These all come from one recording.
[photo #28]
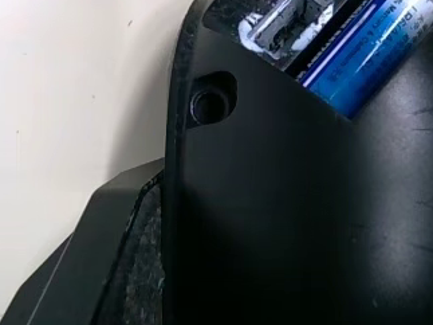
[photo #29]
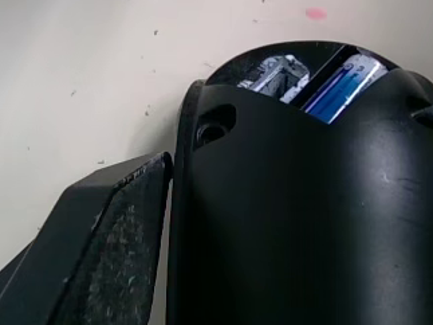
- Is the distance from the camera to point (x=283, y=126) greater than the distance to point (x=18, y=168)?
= No.
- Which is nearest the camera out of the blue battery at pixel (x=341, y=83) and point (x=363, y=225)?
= point (x=363, y=225)
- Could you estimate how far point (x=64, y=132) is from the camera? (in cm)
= 14
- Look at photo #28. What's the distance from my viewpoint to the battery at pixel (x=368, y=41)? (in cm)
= 8
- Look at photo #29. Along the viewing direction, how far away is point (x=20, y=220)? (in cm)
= 13
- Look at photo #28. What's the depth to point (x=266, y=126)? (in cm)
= 8
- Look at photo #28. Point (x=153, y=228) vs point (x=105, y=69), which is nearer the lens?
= point (x=153, y=228)
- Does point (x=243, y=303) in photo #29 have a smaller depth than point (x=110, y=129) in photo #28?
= Yes.
